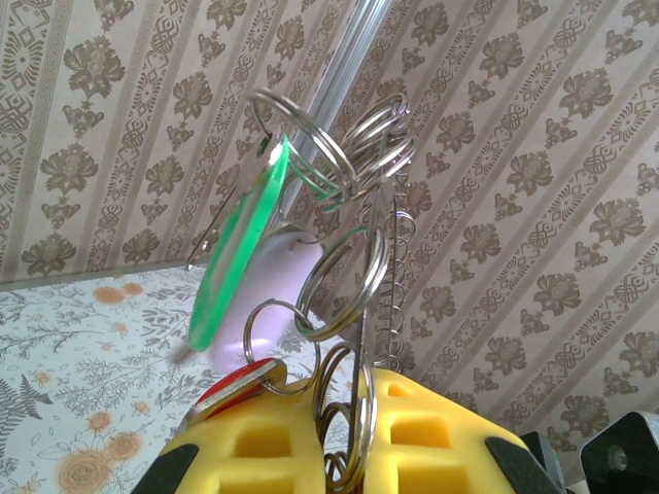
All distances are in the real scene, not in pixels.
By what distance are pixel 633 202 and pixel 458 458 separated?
66.6 cm

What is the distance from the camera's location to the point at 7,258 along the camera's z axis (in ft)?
1.72

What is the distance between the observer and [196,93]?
1.940 ft

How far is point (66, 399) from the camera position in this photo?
424 mm

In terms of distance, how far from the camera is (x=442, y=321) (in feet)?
2.39

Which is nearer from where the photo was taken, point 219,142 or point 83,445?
point 83,445

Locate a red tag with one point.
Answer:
(232,389)

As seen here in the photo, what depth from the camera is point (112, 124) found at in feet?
1.72

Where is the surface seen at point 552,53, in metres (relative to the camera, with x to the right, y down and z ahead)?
(0.337, -0.299, 0.609)

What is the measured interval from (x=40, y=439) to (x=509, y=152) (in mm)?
716

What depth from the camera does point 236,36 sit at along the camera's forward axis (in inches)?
23.00

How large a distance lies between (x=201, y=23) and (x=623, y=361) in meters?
0.77

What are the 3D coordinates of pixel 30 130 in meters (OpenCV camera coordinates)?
(-0.349, -0.135, 0.457)

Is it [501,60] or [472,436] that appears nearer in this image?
[472,436]

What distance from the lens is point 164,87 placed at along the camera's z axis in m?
0.55

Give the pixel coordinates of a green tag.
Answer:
(242,258)

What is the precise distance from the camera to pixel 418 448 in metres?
0.06

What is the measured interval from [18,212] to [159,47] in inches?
10.78

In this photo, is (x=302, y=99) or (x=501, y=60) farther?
(x=302, y=99)
